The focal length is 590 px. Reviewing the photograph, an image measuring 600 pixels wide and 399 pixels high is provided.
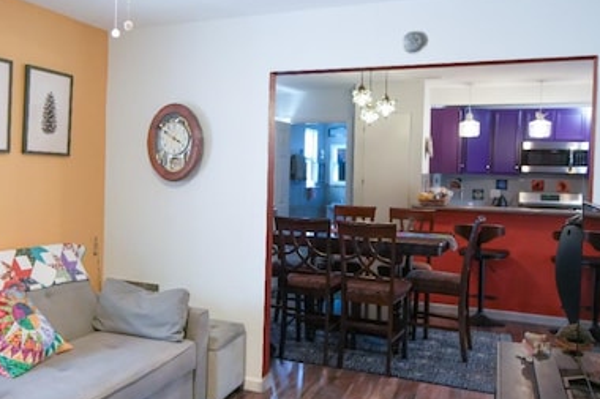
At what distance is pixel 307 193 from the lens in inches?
344

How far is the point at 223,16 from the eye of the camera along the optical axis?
3.77m

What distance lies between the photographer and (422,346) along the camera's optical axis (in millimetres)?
4914

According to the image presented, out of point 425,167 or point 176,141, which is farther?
point 425,167

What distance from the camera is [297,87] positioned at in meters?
7.33

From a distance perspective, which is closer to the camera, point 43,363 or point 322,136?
point 43,363

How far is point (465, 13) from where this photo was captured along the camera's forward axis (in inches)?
133

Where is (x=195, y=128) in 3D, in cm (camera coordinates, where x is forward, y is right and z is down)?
(385, -70, -47)

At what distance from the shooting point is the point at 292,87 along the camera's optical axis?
23.9 feet

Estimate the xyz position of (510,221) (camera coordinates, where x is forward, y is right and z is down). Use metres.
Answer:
(5.97, 1.99, 0.21)

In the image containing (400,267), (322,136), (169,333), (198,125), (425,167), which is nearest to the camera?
(169,333)

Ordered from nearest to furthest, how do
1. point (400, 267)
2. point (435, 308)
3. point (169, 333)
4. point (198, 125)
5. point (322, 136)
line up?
1. point (169, 333)
2. point (198, 125)
3. point (400, 267)
4. point (435, 308)
5. point (322, 136)

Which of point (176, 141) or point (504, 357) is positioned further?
point (176, 141)

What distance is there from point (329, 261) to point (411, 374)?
3.13ft

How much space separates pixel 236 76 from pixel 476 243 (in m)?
2.40

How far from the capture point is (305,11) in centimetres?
365

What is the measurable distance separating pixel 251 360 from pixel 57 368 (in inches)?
56.4

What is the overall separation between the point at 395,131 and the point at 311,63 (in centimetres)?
354

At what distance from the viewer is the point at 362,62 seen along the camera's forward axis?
356 centimetres

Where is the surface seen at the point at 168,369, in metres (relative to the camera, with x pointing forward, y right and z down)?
(2.96, -0.67, 0.87)

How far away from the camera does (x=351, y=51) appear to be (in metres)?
3.58

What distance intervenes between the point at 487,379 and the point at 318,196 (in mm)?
5077

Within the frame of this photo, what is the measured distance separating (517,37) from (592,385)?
6.13 ft
